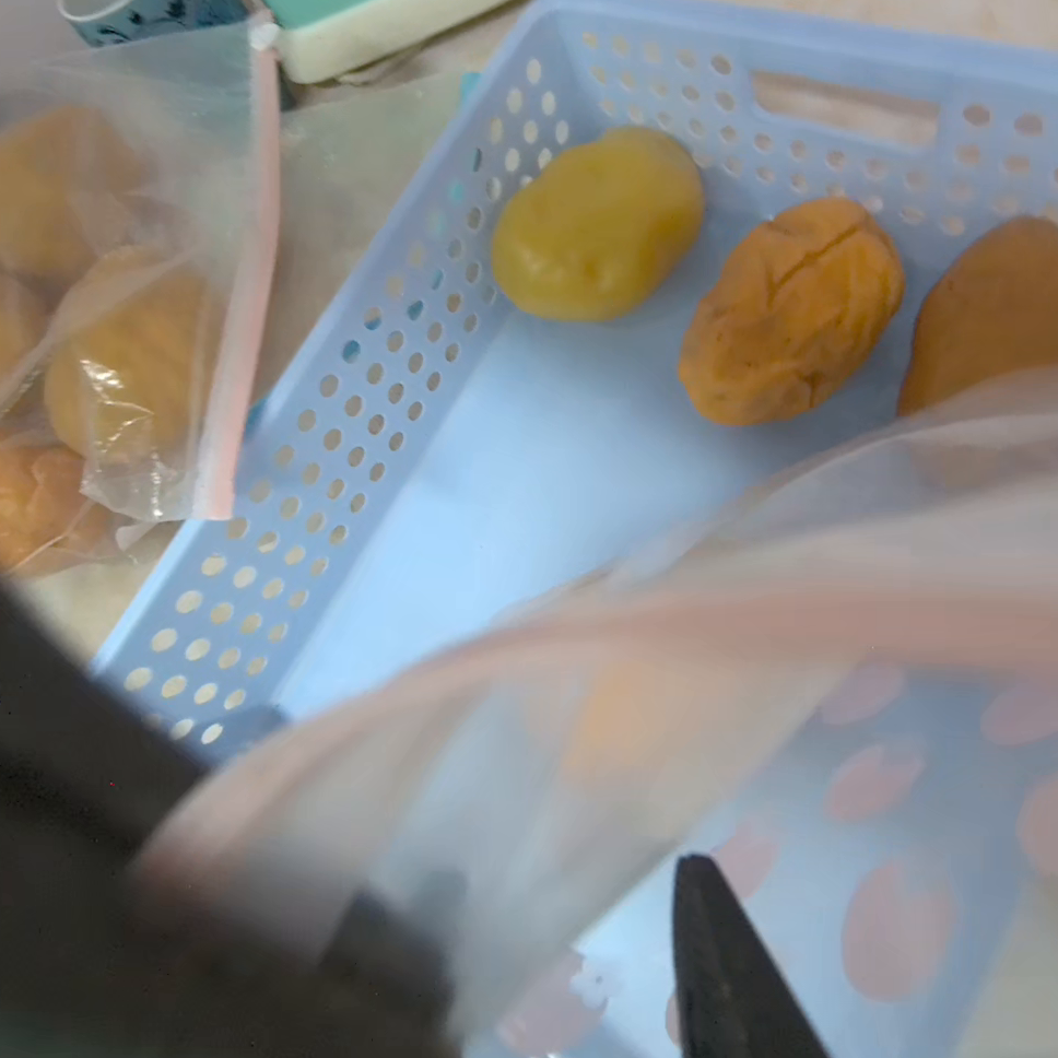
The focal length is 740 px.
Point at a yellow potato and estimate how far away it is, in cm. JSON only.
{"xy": [591, 236], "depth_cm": 28.5}
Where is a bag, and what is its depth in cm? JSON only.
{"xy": [110, 368], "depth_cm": 26.8}
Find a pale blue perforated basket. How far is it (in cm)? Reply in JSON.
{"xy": [475, 446], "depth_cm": 32.5}
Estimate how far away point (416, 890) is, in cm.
5.3
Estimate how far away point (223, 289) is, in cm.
28.2
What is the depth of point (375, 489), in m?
0.313
